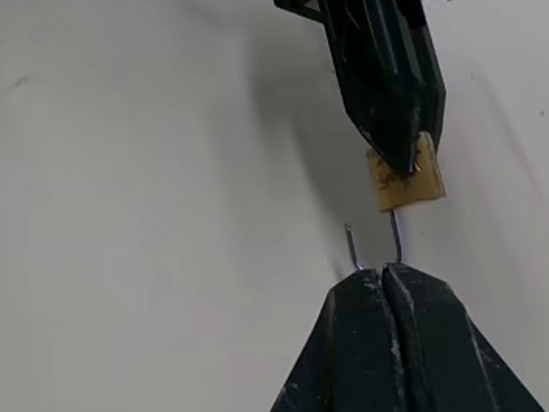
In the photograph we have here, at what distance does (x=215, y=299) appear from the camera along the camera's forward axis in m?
0.220

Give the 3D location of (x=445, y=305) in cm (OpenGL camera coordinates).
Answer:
(2.2, -1.3, -7.7)

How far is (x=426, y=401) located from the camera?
62mm

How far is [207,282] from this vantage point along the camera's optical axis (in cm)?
22.3

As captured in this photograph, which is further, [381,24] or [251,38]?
[251,38]

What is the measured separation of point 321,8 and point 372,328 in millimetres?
164

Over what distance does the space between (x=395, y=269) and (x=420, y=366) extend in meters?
0.024

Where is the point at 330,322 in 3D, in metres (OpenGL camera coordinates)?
(0.007, -0.015, -0.078)

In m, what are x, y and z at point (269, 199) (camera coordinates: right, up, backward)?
(-0.001, 0.003, -0.249)

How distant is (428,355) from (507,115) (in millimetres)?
288

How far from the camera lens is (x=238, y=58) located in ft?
0.959

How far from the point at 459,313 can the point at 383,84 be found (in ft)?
0.426

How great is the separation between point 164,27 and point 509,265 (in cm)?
19.1

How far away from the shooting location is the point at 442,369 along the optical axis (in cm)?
6.6

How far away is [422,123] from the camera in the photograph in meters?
0.196

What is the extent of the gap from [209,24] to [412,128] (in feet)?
0.476

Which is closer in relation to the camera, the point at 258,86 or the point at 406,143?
the point at 406,143

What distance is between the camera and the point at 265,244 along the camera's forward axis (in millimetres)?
236

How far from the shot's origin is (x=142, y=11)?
11.61 inches

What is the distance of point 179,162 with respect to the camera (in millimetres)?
250
